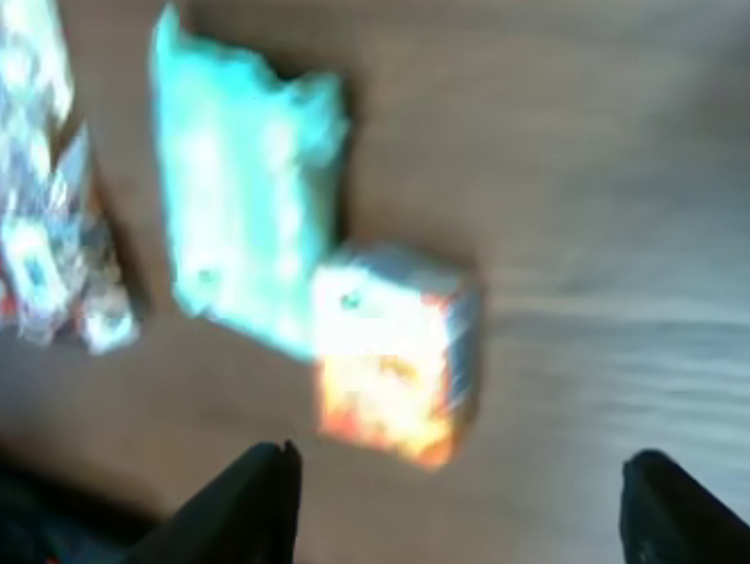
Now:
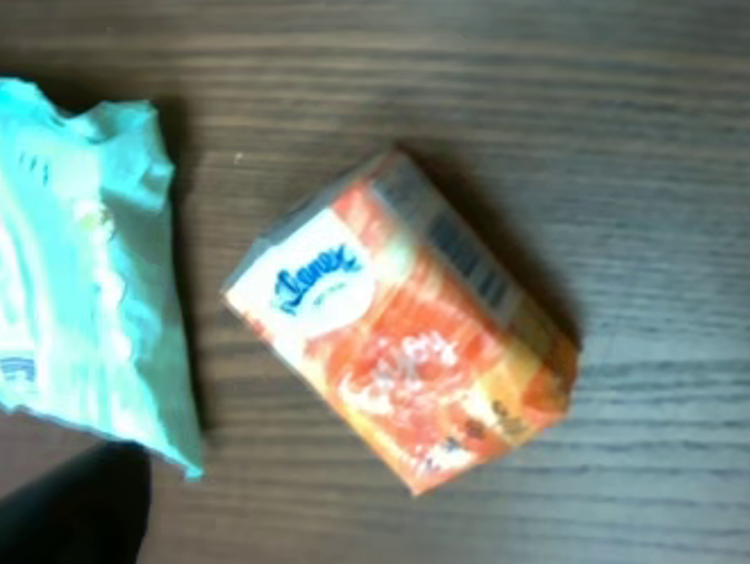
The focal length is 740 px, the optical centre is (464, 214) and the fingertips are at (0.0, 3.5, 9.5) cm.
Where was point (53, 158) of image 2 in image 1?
[260, 121]
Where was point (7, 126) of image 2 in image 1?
[231, 93]
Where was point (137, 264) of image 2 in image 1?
[311, 203]
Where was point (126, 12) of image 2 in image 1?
[329, 4]
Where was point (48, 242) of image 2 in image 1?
[248, 184]
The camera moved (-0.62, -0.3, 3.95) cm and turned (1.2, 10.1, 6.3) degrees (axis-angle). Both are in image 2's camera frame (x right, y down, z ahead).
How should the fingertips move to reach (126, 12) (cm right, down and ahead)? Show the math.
Match in image 1: (329, 4)
Lens distortion: too large to triangulate
Depth ~ 18.5 cm
Right of the camera = (x - centre x) * depth / focal length = (126 - 464) * 18.5 / 740 = -8.4 cm
Down from the camera = (y - centre y) * depth / focal length = (12 - 214) * 18.5 / 740 = -5.0 cm
Offset = (right, down, depth) - fingertips = (-8.4, -5.0, 18.5) - (0.0, 3.5, 9.5) = (-8.4, -8.5, 9.0) cm
Would closing now pinch that exact spot? no
